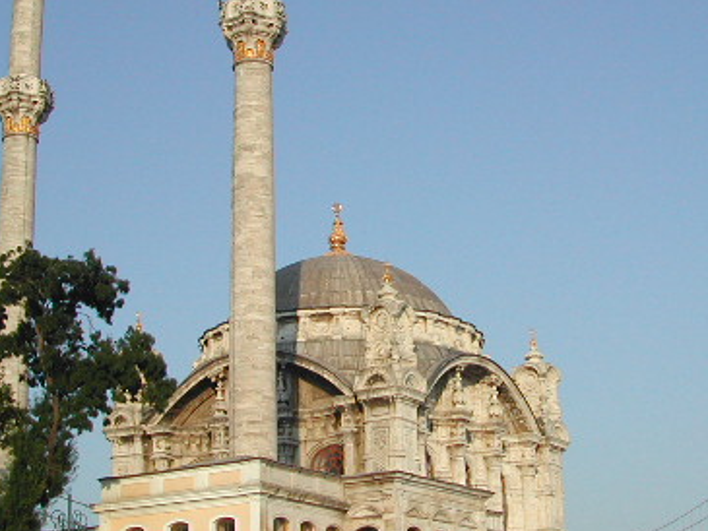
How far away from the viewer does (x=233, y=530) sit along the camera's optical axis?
3779 cm

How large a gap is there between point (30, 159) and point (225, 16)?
9483 mm

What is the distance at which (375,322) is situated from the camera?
45.1 meters

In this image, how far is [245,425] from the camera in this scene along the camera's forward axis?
39476 millimetres

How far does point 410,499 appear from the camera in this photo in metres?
41.3

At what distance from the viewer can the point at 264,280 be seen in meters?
41.1

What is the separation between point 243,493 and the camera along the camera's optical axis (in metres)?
37.4

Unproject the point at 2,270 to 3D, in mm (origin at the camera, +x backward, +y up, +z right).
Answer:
(-37462, -126, -9369)

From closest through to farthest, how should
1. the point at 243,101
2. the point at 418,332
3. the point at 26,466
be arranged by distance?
1. the point at 26,466
2. the point at 243,101
3. the point at 418,332

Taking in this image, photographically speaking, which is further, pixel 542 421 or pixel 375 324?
pixel 542 421

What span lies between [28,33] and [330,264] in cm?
1412

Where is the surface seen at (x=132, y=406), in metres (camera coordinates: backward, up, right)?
(-49.27, -4.93, -7.76)

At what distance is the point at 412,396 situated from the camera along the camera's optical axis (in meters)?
44.4

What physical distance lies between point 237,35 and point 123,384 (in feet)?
41.2

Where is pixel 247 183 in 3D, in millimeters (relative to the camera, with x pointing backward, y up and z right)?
(-41993, 2480, -3207)

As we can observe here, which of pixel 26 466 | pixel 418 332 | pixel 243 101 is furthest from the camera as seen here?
pixel 418 332

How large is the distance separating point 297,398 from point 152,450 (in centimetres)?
555

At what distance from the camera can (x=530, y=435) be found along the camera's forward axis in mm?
53898

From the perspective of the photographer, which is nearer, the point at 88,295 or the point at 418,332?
the point at 88,295

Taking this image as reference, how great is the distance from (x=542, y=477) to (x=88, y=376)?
22.9m

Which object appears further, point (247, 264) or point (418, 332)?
point (418, 332)

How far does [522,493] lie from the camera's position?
5371 cm

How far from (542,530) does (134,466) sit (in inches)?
623
